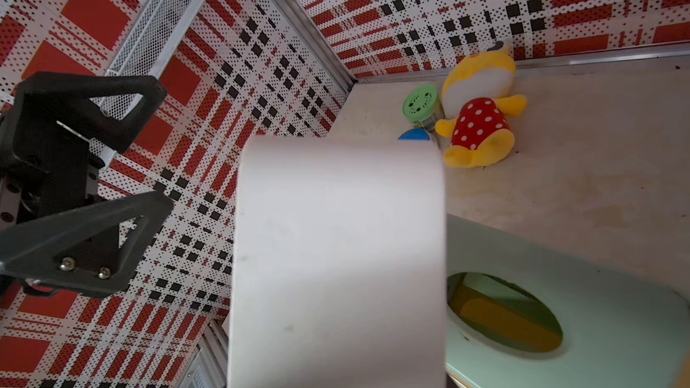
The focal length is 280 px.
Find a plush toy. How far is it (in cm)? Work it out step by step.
Position in the image: (476, 102)
Opposite edges: (462, 59), (495, 162)
Size in pixels = sqrt((495 - 462)^2 + (162 - 59)^2) = 108 px
True size: about 17.0 cm
Distance from the camera = focal length * true size / size in pixels = 280 * 17.0 / 108 = 44.1 cm
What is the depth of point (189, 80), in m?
0.602
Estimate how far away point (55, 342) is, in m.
0.583
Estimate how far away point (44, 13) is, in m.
0.451
